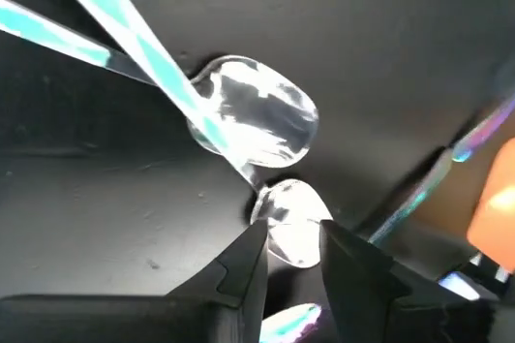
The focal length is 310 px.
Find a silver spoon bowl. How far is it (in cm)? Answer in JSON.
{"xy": [289, 218], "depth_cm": 15.4}
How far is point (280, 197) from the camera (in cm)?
14.9
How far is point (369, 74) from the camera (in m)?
0.153
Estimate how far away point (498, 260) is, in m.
0.280
